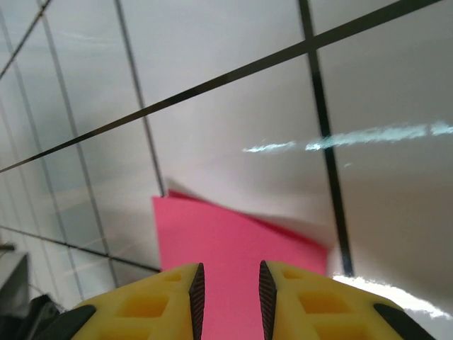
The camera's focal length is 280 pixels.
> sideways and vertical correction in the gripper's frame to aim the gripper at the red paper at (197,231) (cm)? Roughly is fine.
2 to the left; 2 down
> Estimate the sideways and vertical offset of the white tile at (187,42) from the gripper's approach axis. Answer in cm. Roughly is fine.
2 to the left; 7 up
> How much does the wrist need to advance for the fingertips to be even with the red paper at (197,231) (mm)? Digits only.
51
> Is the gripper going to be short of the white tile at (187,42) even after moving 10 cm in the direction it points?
No
